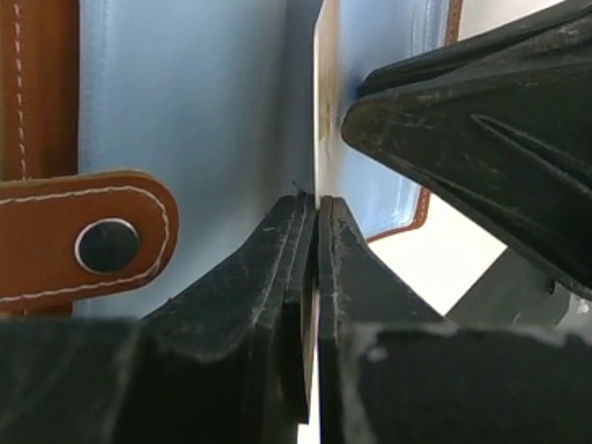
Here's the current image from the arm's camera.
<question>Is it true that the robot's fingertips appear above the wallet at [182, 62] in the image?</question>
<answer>no</answer>
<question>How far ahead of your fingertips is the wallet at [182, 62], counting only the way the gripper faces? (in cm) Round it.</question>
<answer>1 centimeter</answer>
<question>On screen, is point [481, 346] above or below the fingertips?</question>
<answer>below</answer>
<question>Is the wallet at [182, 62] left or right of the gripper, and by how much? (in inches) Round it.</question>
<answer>1 inch to the left</answer>
